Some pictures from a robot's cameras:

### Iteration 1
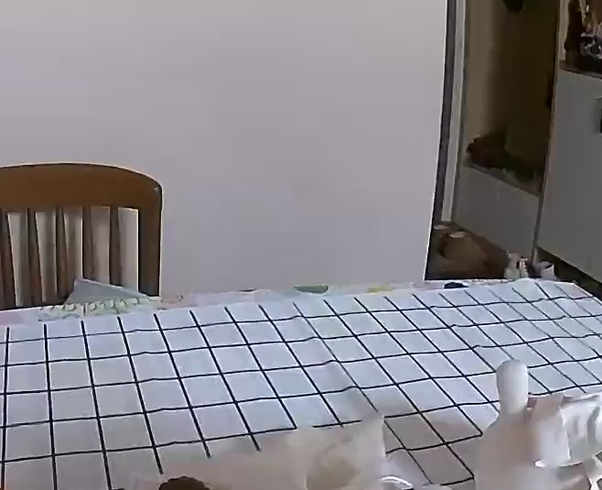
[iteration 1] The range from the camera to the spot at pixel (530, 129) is 328 cm.

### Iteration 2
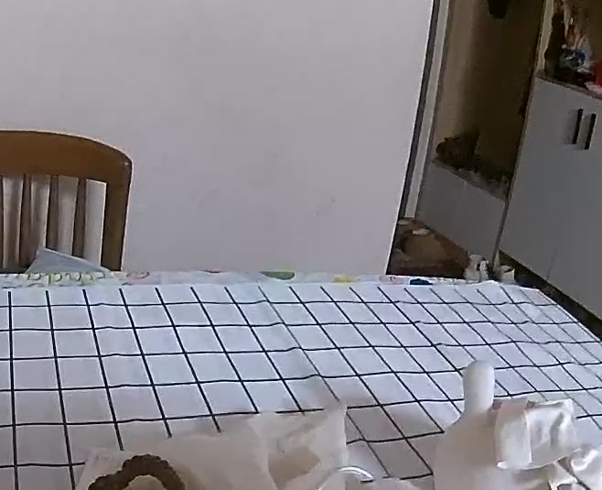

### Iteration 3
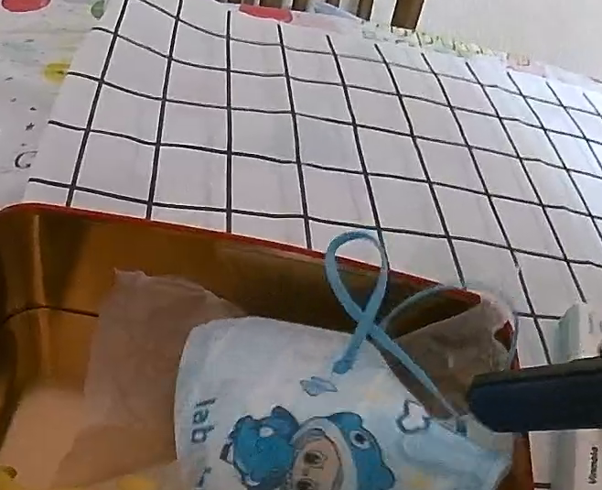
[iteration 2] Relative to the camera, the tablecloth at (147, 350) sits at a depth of 61 cm.
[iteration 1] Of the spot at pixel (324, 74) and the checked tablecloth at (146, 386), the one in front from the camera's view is the checked tablecloth at (146, 386).
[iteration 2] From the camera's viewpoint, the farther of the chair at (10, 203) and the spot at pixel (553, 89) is the spot at pixel (553, 89).
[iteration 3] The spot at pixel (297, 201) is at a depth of 36 cm.
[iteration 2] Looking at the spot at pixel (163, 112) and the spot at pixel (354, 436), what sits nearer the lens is the spot at pixel (354, 436).
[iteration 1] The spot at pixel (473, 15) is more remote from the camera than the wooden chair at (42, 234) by 201 cm.
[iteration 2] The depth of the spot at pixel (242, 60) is 143 cm.
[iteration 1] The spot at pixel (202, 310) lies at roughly 74 cm from the camera.
